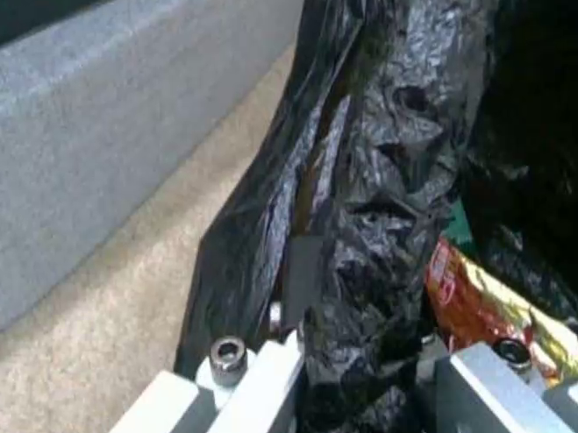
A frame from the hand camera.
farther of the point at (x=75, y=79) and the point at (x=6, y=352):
The point at (x=6, y=352)
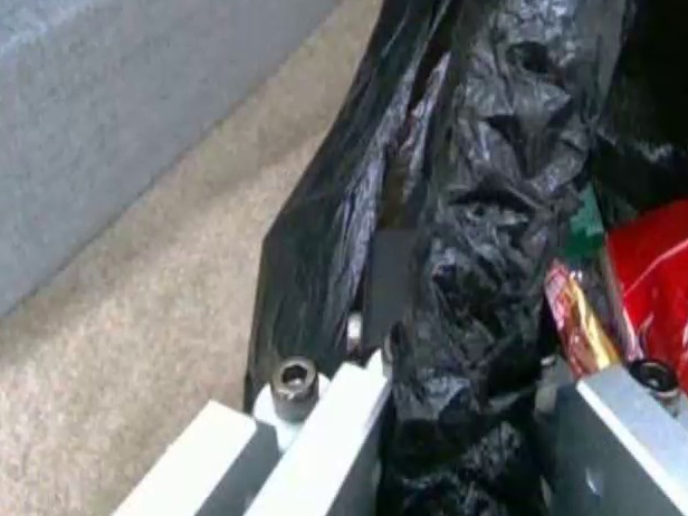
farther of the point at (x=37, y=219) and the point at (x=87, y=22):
The point at (x=37, y=219)
